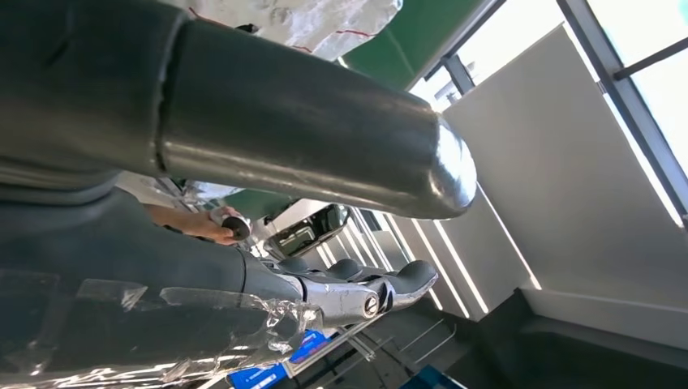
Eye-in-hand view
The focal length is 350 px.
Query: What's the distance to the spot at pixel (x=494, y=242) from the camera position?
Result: 7.9 feet.
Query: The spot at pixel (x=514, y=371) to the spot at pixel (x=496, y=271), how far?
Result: 2.3 feet.
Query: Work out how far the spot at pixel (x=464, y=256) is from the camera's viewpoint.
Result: 7.9 feet.
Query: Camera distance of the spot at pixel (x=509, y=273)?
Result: 7.9 feet.
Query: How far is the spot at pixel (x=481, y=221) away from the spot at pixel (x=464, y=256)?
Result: 0.9 feet.
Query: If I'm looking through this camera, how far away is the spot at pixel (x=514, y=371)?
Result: 7.8 feet.
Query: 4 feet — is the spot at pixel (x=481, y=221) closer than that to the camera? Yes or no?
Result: No.
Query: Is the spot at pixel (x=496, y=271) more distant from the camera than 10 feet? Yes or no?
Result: No.
